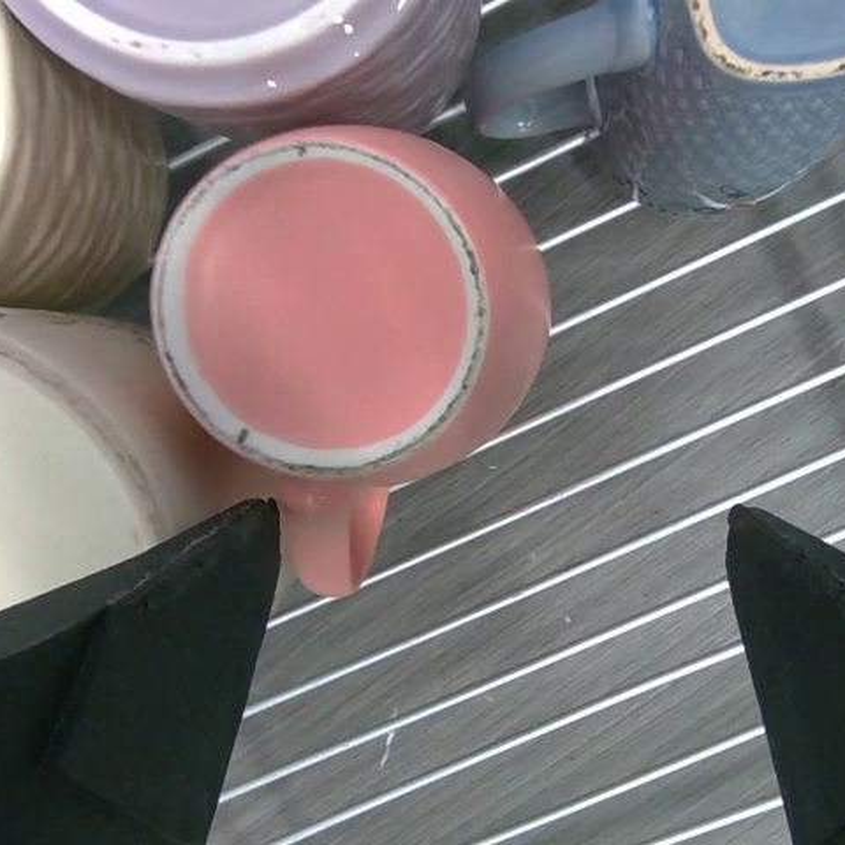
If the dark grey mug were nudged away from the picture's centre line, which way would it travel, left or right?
right
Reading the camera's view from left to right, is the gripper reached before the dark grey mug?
yes
